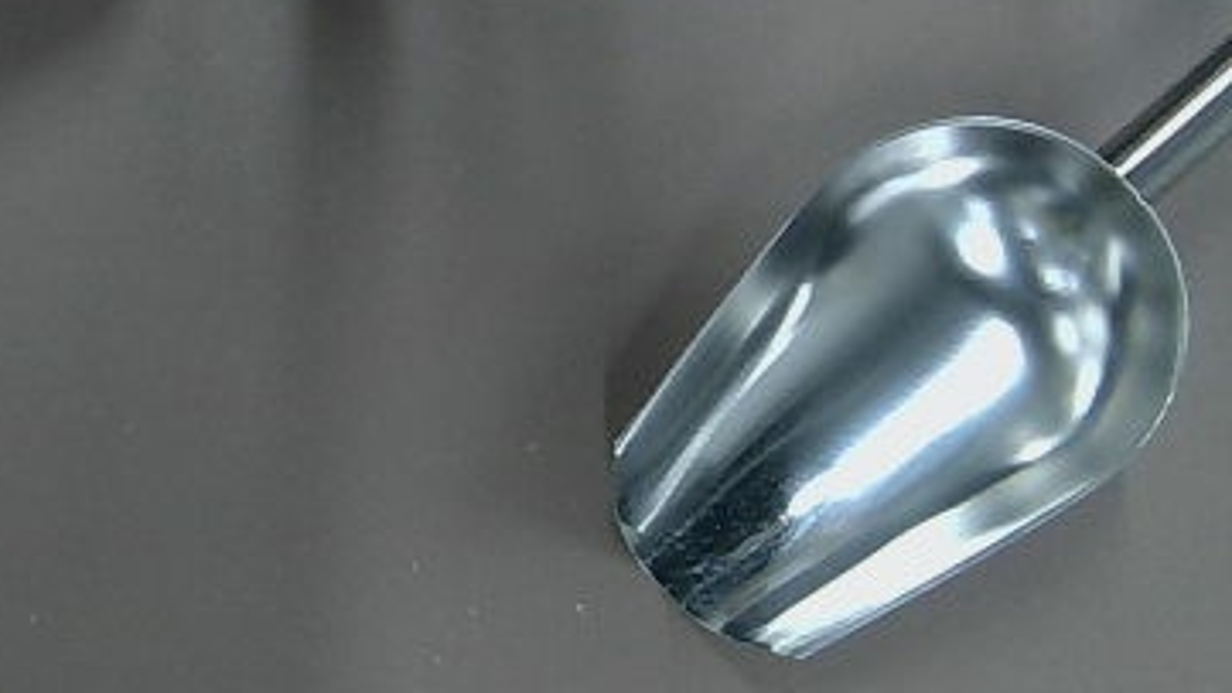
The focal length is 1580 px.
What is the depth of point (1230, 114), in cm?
38.6
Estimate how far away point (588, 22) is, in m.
0.437
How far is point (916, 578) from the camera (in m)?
0.384
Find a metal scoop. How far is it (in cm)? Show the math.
Pixel: (943, 353)
Opposite edges: (952, 120), (1149, 435)
Size in pixels = sqrt((1149 - 952)^2 + (435 - 120)^2) = 372 px
True size ≈ 8.9 cm
Depth = focal length * true size / size in pixels = 1580 * 8.9 / 372 = 37.8 cm
